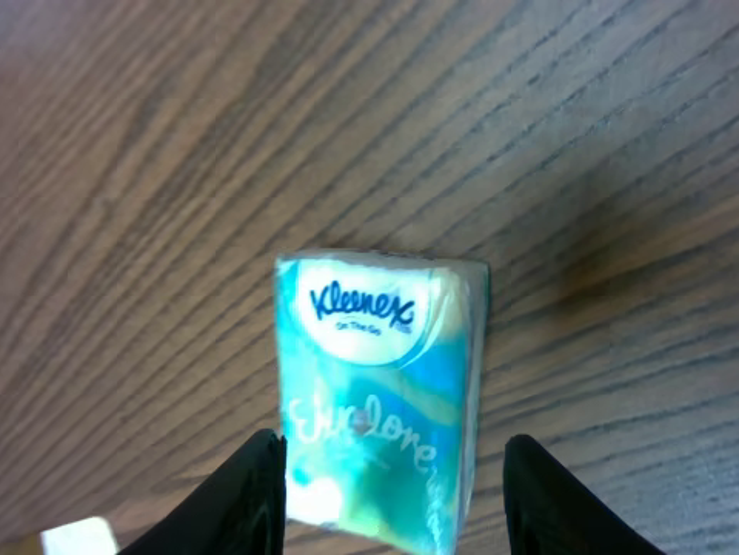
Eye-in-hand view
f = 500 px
Operator: What is the current distance between the fingertips and the teal plastic Kleenex tissue pack seen at x=379, y=313?
Robot: 3 centimeters.
